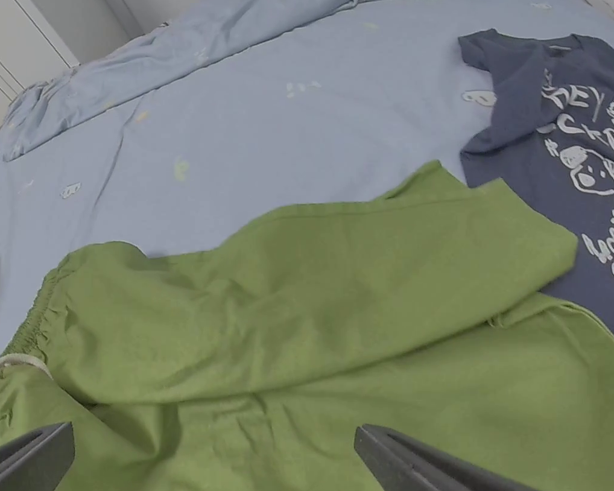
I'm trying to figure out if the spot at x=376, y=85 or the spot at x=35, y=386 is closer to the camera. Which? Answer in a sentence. The spot at x=35, y=386 is in front.
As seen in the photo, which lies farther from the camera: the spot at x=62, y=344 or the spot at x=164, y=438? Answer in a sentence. The spot at x=62, y=344 is more distant.
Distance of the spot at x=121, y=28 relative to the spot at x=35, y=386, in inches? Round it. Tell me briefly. Somewhere around 69 inches.
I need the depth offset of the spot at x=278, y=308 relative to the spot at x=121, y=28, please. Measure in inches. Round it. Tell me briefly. Roughly -40 inches.
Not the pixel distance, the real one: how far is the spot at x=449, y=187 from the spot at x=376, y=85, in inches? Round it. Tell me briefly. Somewhere around 8 inches.
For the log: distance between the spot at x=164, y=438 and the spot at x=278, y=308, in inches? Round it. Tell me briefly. roughly 5 inches
